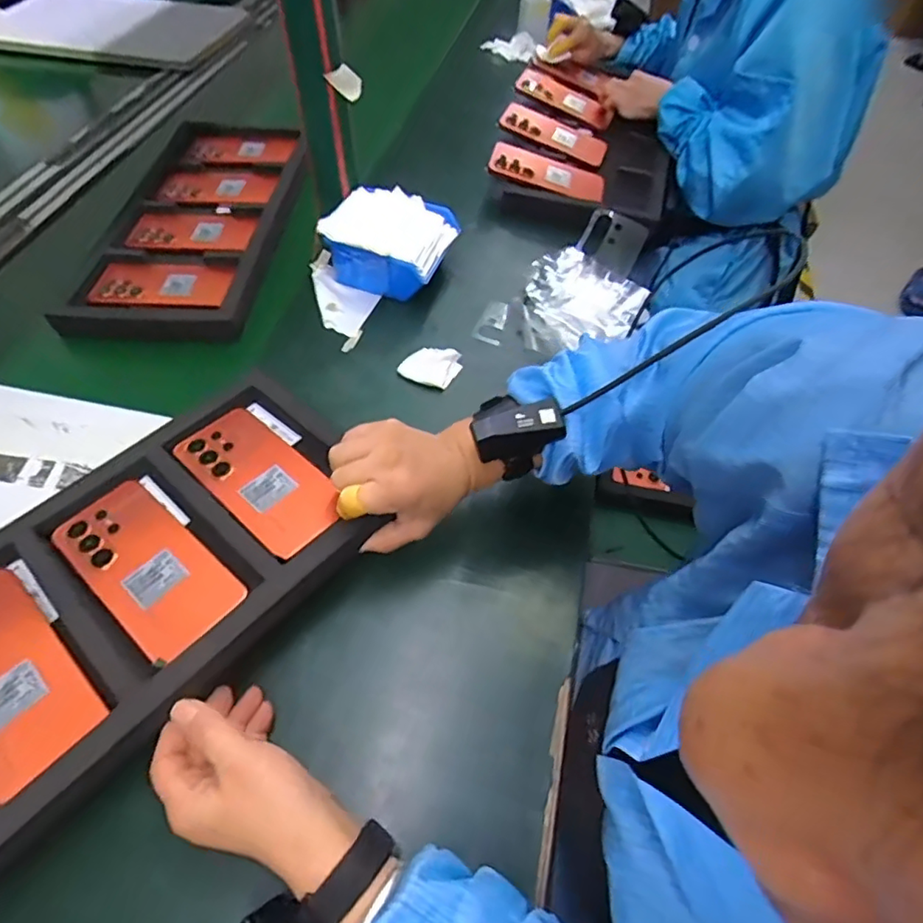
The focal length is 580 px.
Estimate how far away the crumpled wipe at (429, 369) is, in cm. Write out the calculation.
Endpoints: (396, 369), (461, 369)
True span ≈ 7.5 cm
Apparent span = 461 − 396 = 65 px
Distance from the camera = focal length × true span ÷ apparent span = 580 × 7.5 ÷ 65 = 66.9 cm
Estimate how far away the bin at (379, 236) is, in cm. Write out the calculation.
Endpoints: (316, 230), (460, 230)
True span ≈ 18.6 cm
Apparent span = 460 − 316 = 144 px
Distance from the camera = focal length × true span ÷ apparent span = 580 × 18.6 ÷ 144 = 74.9 cm
